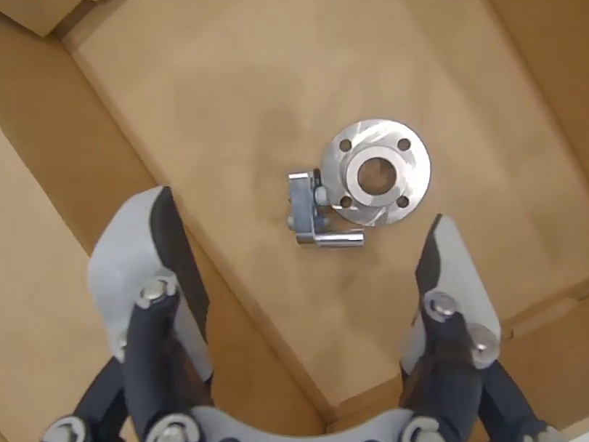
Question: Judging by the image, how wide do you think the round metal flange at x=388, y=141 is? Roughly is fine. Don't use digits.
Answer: two inches

